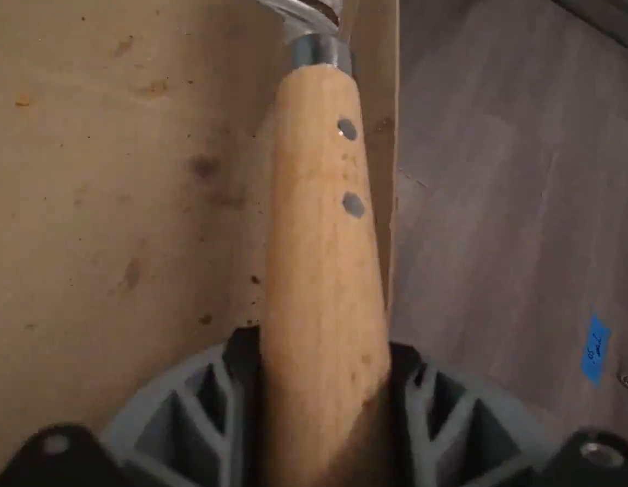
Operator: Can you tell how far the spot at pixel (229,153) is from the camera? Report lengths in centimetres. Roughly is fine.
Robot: Maybe 20 cm.
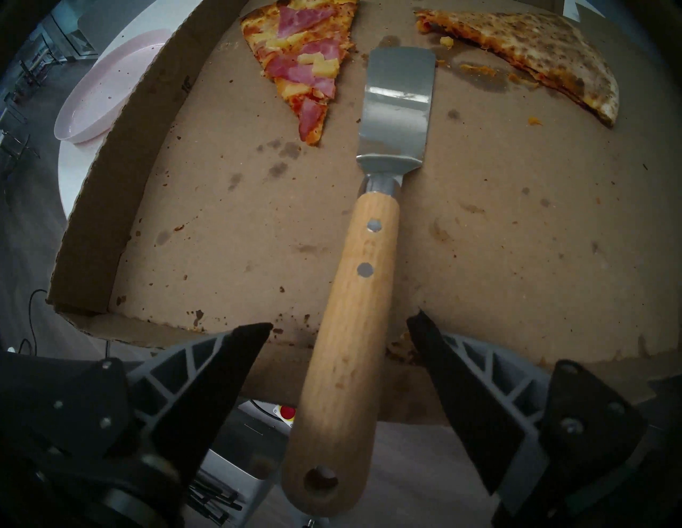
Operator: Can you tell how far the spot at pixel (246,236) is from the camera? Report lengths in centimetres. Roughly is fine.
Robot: Maybe 16 cm.
